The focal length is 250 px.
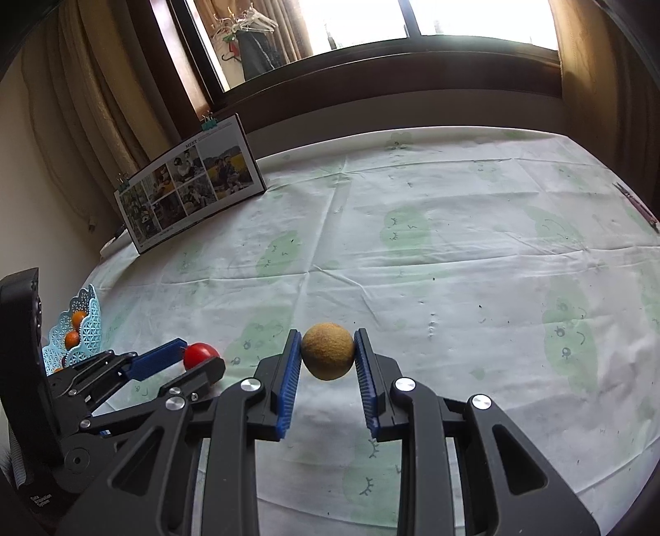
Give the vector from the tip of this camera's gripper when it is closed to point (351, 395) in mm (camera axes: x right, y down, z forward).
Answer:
(13, 34, 3)

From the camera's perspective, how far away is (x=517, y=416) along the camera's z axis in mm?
89

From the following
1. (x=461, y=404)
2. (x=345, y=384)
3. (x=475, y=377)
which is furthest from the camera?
(x=345, y=384)

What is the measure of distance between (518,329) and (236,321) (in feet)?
0.693

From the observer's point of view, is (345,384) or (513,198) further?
(513,198)

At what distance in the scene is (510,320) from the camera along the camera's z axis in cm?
12.8

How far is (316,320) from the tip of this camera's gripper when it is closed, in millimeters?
51

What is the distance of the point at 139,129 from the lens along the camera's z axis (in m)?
0.577

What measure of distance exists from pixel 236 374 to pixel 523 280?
217 millimetres

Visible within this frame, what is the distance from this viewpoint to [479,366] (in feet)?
0.387

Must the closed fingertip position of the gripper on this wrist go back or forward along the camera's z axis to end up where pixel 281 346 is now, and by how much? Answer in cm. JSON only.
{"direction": "forward", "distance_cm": 4.2}

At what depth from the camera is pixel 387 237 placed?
219mm

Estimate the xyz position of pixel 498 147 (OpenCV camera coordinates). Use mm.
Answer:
(262, -191, 288)

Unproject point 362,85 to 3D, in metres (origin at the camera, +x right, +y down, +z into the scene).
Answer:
(0.092, -0.500, 0.538)

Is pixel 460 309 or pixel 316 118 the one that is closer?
pixel 460 309

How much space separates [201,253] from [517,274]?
0.346m

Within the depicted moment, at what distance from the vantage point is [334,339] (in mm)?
110

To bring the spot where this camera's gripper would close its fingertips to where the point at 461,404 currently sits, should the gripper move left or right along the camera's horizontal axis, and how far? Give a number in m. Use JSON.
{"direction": "right", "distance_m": 0.044}

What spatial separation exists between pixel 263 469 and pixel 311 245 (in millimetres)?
194

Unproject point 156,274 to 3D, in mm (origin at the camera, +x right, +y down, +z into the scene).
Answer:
(-255, 3, 315)

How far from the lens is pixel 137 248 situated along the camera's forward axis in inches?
15.71

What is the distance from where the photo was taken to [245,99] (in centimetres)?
61.3

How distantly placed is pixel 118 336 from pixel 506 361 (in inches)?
15.74

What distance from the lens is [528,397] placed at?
0.093 metres

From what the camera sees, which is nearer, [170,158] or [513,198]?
[513,198]

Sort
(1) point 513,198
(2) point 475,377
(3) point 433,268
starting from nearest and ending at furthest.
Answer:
(2) point 475,377 < (3) point 433,268 < (1) point 513,198

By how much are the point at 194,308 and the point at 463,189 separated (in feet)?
1.018
